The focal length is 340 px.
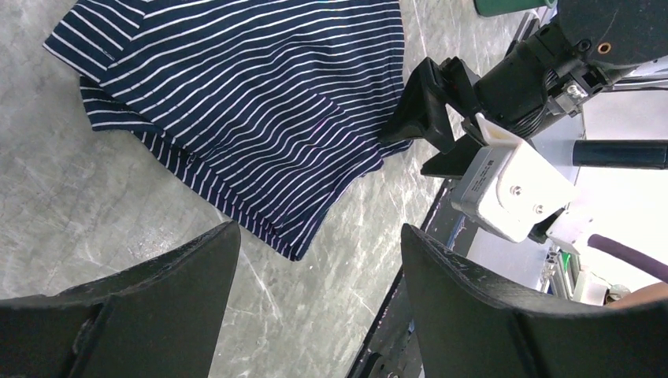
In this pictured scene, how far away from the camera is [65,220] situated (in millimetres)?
173

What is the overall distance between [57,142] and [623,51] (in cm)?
28.7

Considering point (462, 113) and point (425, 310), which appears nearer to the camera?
point (425, 310)

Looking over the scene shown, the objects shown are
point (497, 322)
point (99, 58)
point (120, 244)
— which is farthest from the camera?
point (120, 244)

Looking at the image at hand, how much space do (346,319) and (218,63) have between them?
252 mm

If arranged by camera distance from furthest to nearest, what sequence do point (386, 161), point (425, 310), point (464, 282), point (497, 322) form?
point (386, 161), point (425, 310), point (464, 282), point (497, 322)

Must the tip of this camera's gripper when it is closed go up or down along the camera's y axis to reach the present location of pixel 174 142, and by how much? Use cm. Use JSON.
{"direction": "up", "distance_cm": 4.5}

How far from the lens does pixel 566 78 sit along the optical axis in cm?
20.8

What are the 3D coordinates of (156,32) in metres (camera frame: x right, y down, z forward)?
(-0.092, -0.082, 0.175)

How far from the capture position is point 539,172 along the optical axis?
17.4 centimetres

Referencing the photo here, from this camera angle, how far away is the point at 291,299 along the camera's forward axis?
11.06 inches

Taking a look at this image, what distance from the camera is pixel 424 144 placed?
1.299 ft

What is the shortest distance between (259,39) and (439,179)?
284 mm

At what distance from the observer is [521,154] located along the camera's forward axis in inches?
6.75

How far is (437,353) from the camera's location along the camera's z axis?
0.10 metres

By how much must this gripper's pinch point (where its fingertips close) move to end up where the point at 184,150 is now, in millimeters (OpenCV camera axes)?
(-81, -41, 50)

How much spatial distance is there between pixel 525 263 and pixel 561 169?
0.28 metres

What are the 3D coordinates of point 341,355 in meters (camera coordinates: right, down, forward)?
(0.008, 0.161, 0.331)

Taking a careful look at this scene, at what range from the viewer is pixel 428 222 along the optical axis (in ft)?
1.37

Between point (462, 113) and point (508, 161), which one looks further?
point (462, 113)

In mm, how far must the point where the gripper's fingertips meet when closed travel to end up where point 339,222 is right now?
162

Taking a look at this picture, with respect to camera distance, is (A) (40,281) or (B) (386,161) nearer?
(A) (40,281)

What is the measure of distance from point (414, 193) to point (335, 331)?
0.17 metres

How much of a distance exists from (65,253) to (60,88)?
0.08 m

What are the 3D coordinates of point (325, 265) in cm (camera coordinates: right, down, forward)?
(-0.7, 6.7, 30.4)

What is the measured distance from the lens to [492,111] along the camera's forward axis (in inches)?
9.09

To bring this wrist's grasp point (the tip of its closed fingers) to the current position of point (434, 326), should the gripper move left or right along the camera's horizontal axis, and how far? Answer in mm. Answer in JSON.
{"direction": "right", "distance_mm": 36}
